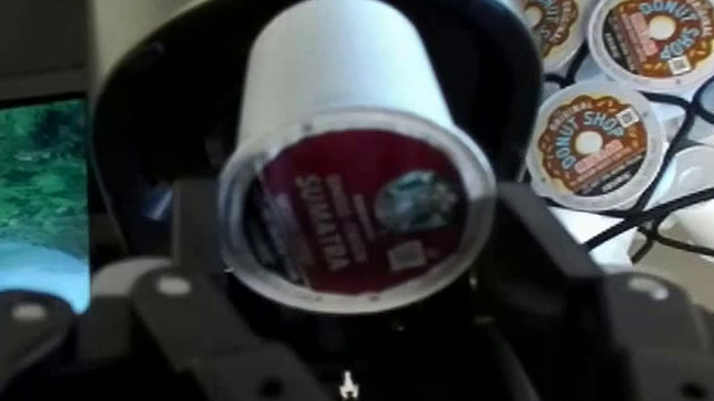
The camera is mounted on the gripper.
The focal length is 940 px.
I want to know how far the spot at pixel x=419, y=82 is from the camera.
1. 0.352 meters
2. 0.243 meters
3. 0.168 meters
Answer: 3
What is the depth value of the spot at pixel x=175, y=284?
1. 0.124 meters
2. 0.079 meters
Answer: 1
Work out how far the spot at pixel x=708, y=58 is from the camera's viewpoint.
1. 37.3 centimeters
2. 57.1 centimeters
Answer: 1
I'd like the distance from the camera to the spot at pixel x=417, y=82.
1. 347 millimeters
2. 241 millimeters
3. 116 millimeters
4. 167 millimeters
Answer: 4
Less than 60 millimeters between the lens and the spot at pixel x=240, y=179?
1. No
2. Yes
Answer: 1
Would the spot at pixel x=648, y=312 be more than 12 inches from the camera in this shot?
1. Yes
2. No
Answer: 2
